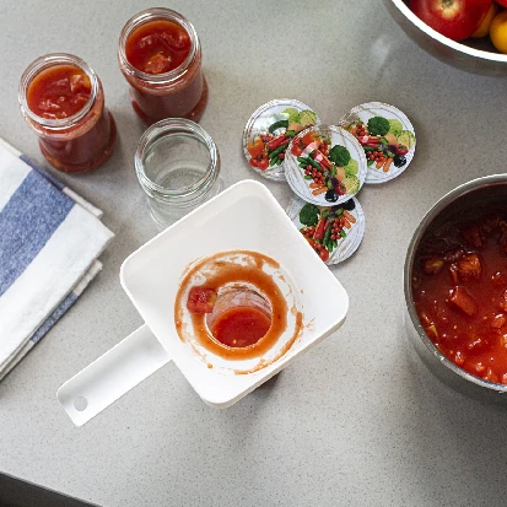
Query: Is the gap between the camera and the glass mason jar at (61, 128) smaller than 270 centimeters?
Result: yep
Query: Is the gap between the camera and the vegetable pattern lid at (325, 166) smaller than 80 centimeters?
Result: nope
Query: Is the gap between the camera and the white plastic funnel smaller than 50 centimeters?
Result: nope
